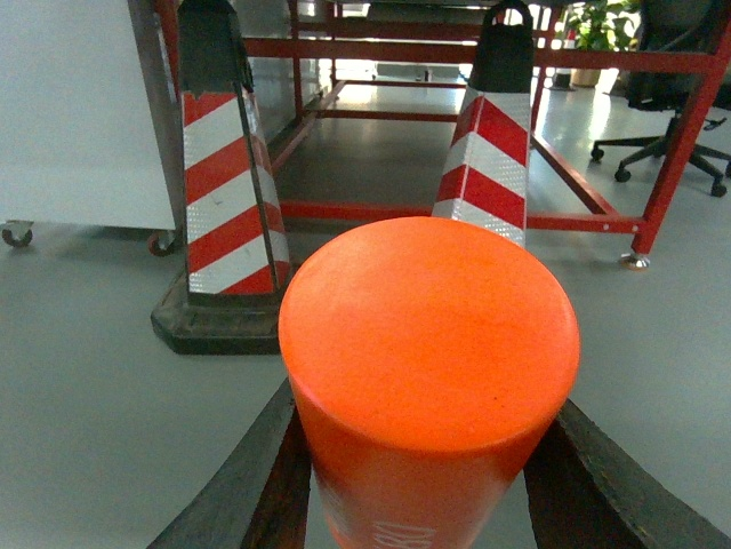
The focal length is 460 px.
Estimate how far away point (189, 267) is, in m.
0.97
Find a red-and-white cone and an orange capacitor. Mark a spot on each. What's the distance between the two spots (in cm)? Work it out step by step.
Red-and-white cone: at (222, 308), depth ≈ 100.5 cm
Orange capacitor: at (430, 336), depth ≈ 6.5 cm
Offset across the image ≈ 34.6 cm
Depth offset = 100.5 − 6.5 = 94.0 cm
Straight-line distance = √(offset across the image² + depth offset²) = √(34.6² + 94.0²) = 100.2 cm
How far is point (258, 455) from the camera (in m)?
0.07
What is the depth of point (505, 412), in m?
0.06
